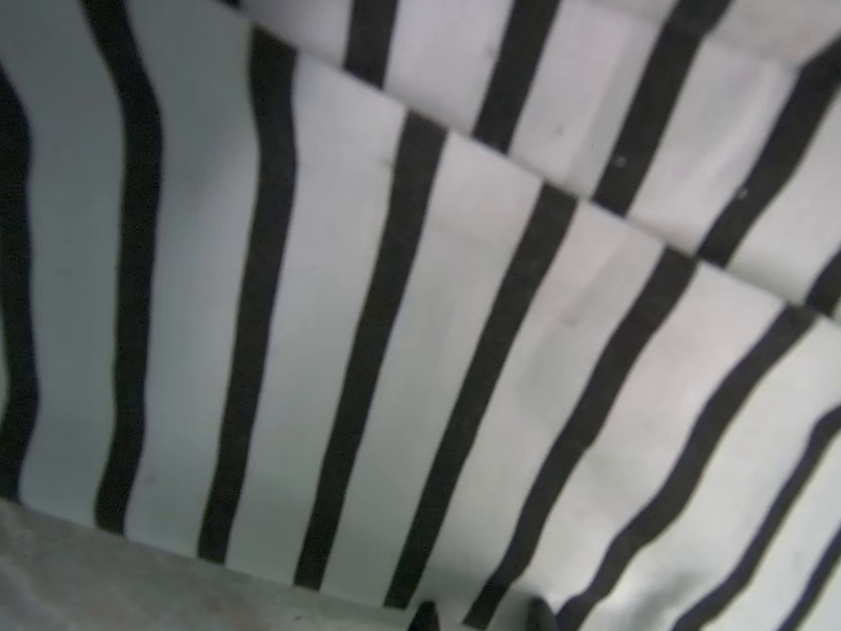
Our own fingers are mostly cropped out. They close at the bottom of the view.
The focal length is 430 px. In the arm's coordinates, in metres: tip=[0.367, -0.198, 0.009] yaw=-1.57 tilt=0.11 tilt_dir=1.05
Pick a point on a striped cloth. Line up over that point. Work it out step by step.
Striped cloth: pixel (475, 294)
Spot straight below the gripper: (471, 616)
Offset right in the picture ≈ 0.000 m
Offset up in the picture ≈ 0.067 m
Picture right, in the arm's axes = (cos(yaw), sin(yaw)) = (cos(-1.57), sin(-1.57)) = (0.001, -1.000)
Picture up, in the arm's axes = (-sin(yaw), cos(yaw)) = (1.000, 0.001)
Move = offset right · picture right + offset up · picture up = 0.000 · (0.001, -1.000) + 0.067 · (1.000, 0.001) = (0.067, 0.000) m
New position = tip + move = (0.367, -0.198) + (0.067, 0.000) = (0.434, -0.198) m
Length of the move = √(0.067² + 0.000²) = 0.067 m
Lined up to begin with (within 0.02 m)? 0.067 ≥ 0.02, so no
